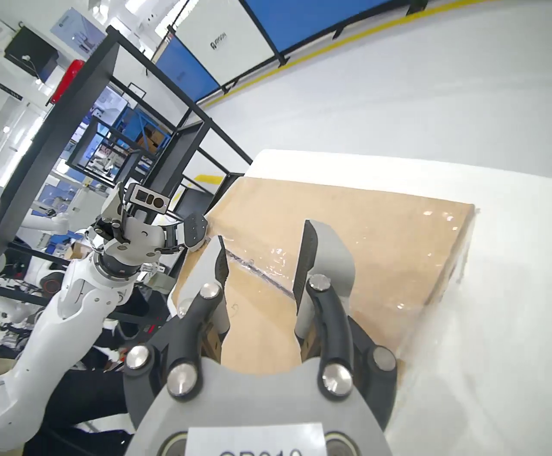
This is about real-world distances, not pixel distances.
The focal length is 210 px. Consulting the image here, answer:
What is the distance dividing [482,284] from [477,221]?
0.273ft

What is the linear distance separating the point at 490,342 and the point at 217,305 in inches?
12.07

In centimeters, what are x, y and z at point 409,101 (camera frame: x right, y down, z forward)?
(78.0, -69.3, 111.2)

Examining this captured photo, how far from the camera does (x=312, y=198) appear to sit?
239mm

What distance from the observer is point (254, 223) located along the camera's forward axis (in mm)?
279

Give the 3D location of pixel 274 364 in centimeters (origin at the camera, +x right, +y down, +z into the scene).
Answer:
(0.4, 12.0, 18.0)

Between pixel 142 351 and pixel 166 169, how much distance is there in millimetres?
819

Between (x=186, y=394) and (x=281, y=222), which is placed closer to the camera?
(x=186, y=394)

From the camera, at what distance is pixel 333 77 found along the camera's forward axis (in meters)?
1.643

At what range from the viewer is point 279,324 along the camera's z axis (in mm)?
192

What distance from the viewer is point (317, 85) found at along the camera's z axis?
172.5 centimetres

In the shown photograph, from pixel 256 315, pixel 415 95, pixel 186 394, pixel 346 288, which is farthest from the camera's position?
pixel 415 95

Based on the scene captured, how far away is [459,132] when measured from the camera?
875 millimetres

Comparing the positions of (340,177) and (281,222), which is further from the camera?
(340,177)

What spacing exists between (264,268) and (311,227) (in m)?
0.132

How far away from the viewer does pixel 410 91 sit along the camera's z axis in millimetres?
1133

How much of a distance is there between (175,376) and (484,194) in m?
0.389

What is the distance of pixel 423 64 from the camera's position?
1156mm

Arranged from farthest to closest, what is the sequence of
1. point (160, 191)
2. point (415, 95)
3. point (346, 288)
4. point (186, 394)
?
point (415, 95), point (160, 191), point (346, 288), point (186, 394)

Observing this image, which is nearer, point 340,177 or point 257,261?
point 257,261

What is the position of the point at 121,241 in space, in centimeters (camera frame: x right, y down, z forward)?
(-20.4, 2.2, 28.5)

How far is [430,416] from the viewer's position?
21.2cm

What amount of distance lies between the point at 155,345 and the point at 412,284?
0.156 metres
